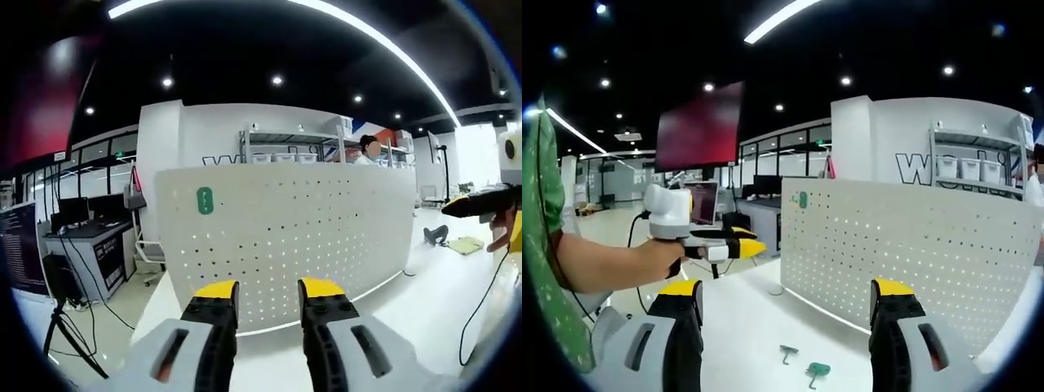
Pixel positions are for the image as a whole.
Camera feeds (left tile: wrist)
1. depth from camera for the surface at (x=223, y=254)
A rough figure will do. Answer in a sentence.
The image puts the surface at (x=223, y=254) at a depth of 28 cm.
2. Give the depth of the pegboard at (x=302, y=237) relative to the camera. A rough figure will do. Answer in a sentence.
From the lens, the pegboard at (x=302, y=237) is about 32 cm away.
3. Distance of the surface at (x=389, y=124) from the lens? A rough figure will do. Answer in a sentence.
In camera coordinates, the surface at (x=389, y=124) has a depth of 352 cm.
4. Which is the more distant of the surface at (x=183, y=302) and the surface at (x=296, y=102)? Answer in a sentence.
Given the surface at (x=183, y=302) and the surface at (x=296, y=102), the farther one from the lens is the surface at (x=296, y=102).
5. If you stretched a string from the pegboard at (x=302, y=237) straight to the surface at (x=145, y=113), how long would it be? A rough figure will do. Answer in a sentence.
The Euclidean distance from the pegboard at (x=302, y=237) to the surface at (x=145, y=113) measures 295 cm.
6. Which is farther from the spot the photo was taken from, the surface at (x=157, y=74) or the surface at (x=239, y=261)? Answer in a sentence.
Measured from the camera, the farther of the surface at (x=157, y=74) and the surface at (x=239, y=261) is the surface at (x=157, y=74).
7. Quick check: how far is the surface at (x=157, y=74) from the surface at (x=389, y=124)? A rough figure will do. Answer in a sentence.
The distance from the surface at (x=157, y=74) to the surface at (x=389, y=124) is 540 cm.
8. Tell me the distance between the camera and the surface at (x=145, y=113). A rough figure will do. Answer in a sentence.
Seen from the camera, the surface at (x=145, y=113) lies at a depth of 198 cm.
